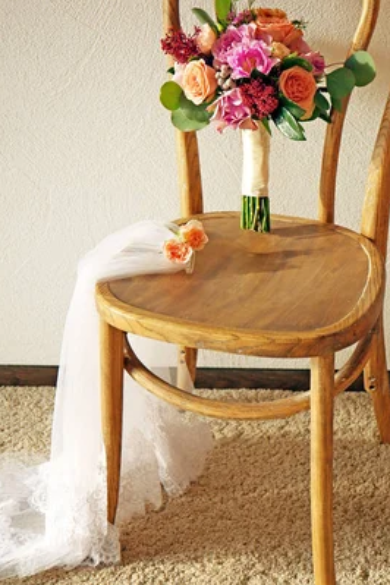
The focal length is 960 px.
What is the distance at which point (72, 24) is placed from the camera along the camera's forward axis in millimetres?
1853

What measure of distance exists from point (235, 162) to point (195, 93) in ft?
1.49

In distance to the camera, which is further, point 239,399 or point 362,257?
point 239,399

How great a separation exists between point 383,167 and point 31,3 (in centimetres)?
75

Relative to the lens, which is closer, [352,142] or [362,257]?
[362,257]

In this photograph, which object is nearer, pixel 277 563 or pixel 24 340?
pixel 277 563

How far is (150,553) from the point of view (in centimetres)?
161

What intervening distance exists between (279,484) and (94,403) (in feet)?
1.32

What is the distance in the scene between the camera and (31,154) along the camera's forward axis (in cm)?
196

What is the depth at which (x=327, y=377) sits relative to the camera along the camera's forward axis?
136cm

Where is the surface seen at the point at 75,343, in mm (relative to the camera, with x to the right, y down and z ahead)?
(-201, 86, 1609)

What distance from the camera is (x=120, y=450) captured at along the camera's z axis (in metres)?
1.64

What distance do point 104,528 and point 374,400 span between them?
0.59 metres

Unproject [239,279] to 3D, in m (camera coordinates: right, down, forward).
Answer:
(0.07, -0.02, 1.50)

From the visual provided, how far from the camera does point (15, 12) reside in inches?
72.8

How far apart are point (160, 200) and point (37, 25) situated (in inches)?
16.7

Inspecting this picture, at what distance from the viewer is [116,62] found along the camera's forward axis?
1.88 metres

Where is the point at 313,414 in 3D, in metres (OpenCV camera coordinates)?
(0.17, 0.18, 1.38)

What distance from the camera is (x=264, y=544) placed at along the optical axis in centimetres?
163

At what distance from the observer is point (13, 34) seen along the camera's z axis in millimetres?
1867

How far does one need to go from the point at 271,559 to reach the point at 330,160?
0.70 meters
